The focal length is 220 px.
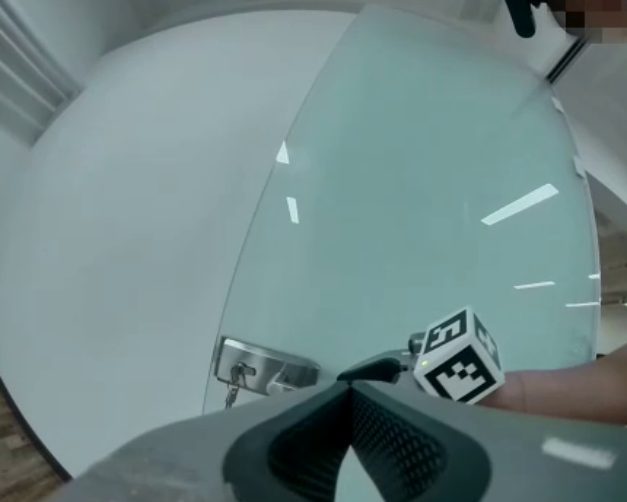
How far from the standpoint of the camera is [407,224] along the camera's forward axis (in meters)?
0.393

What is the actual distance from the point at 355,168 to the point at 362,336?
1.047ft

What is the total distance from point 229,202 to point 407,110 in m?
0.462

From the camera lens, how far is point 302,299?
0.366 m

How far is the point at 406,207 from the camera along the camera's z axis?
40.0cm

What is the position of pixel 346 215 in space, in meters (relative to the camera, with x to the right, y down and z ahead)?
(0.060, -0.066, 0.399)

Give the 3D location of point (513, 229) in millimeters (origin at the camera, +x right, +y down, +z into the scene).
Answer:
(458, -58, 389)

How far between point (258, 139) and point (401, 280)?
41.2cm

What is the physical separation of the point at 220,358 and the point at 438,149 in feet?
2.006

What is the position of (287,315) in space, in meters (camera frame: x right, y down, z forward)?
(-0.044, 0.109, 0.360)

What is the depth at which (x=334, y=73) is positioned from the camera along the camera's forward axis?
49.5 centimetres

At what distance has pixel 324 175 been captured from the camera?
0.419m

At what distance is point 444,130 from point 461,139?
50 millimetres

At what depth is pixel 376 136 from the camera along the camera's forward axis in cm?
44.1

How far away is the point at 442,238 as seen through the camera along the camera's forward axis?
385 millimetres

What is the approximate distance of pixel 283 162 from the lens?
427mm

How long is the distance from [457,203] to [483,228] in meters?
0.080

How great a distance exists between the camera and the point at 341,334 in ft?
1.149
